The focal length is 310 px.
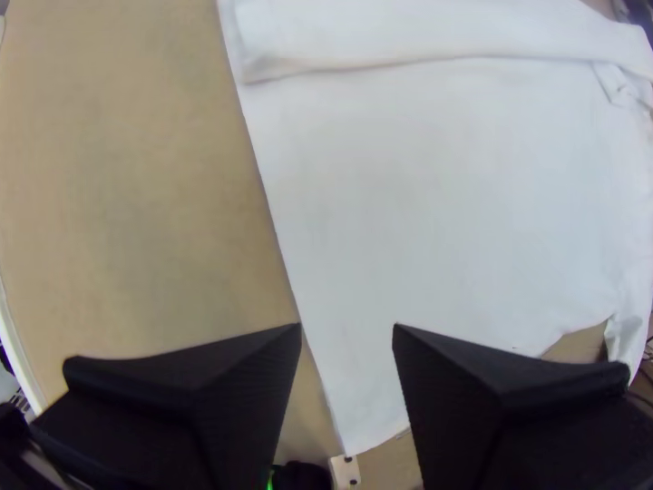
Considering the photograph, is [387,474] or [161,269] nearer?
[161,269]

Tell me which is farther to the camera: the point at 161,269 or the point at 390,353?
the point at 390,353

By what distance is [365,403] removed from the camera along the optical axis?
236 millimetres

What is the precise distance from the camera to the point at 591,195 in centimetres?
25.4

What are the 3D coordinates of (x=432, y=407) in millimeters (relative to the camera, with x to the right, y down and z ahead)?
(25, 40, 66)

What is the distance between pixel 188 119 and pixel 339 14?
13.5 cm

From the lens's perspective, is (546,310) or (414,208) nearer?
(414,208)

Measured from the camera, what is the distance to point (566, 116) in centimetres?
23.4

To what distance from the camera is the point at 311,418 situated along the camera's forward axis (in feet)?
0.754

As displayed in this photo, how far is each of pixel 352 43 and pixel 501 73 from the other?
0.450ft

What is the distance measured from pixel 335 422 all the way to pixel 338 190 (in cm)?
18.8

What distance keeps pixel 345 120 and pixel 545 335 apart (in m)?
0.293

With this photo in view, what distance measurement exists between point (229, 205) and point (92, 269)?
11.9 centimetres

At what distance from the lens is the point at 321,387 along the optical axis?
22.7 cm

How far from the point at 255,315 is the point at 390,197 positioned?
12.5 cm

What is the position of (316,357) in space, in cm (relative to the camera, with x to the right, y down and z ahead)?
(-0.8, 8.3, 22.3)

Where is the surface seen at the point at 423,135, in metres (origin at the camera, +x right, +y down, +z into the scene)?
(0.070, -0.081, 0.212)

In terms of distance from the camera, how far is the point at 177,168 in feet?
0.616

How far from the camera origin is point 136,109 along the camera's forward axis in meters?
0.176

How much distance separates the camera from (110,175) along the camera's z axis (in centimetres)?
17.9

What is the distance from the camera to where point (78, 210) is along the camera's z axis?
0.582 ft
